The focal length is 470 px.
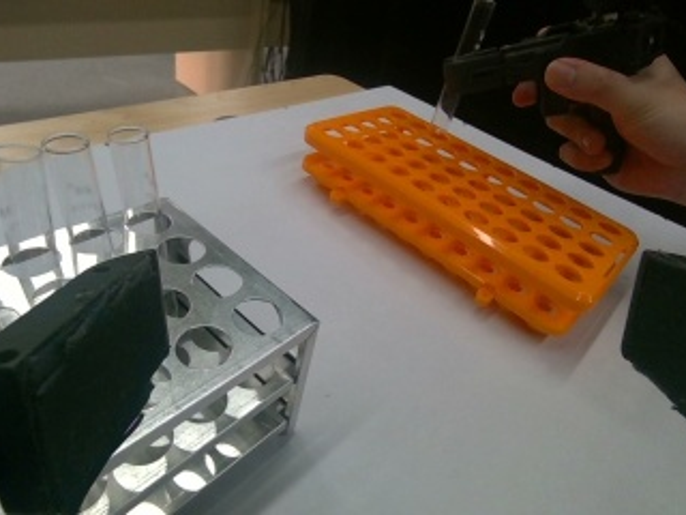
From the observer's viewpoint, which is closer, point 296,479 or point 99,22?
point 296,479

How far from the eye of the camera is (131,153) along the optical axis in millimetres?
179

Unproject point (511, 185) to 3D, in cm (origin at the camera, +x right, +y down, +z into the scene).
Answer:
(13.2, -5.6, 36.4)

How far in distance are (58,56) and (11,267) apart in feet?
5.042

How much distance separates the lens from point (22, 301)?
155 mm

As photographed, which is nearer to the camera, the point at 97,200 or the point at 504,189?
the point at 97,200

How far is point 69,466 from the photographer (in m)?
0.062

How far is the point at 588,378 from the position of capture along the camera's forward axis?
0.285 metres

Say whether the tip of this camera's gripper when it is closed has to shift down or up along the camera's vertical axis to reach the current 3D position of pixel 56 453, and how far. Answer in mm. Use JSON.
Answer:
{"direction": "down", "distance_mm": 23}

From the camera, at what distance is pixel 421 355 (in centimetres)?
27.3

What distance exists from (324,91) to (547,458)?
1.756 feet

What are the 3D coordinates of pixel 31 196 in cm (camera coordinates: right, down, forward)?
(-10.6, -2.1, 15.7)

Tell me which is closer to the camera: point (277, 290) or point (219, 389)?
point (219, 389)

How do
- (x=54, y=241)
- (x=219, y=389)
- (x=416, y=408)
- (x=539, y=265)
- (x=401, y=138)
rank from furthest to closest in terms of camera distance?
(x=401, y=138) → (x=539, y=265) → (x=416, y=408) → (x=54, y=241) → (x=219, y=389)

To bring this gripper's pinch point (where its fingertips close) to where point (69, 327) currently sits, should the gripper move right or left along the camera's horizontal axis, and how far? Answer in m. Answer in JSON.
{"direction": "left", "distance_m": 0.048}

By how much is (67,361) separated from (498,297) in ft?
0.910

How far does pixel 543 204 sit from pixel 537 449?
0.188 metres

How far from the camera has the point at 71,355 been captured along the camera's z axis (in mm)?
62

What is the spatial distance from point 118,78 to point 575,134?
2.257m

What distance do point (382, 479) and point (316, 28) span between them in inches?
56.10

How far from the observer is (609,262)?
0.301 m

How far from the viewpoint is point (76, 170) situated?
0.163 metres

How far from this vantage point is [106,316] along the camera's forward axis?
0.070 m

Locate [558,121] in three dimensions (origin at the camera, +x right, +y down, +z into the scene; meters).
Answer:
(0.159, -0.101, 0.342)

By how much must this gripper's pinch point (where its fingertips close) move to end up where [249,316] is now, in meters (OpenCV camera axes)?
(-0.045, 0.020, 0.064)

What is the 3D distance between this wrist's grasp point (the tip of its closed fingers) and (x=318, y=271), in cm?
20.3

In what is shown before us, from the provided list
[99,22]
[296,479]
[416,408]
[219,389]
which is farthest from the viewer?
[99,22]
